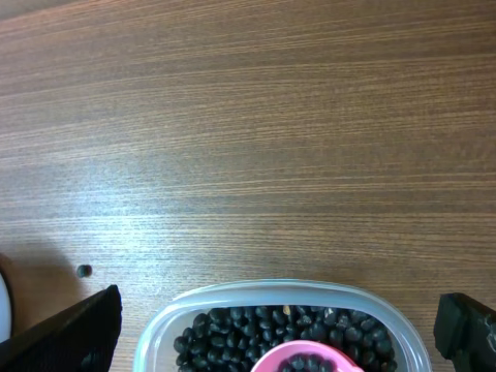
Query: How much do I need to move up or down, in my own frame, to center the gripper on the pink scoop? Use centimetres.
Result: 10 centimetres down
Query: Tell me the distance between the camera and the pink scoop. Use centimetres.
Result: 20 centimetres
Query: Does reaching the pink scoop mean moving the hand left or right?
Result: right
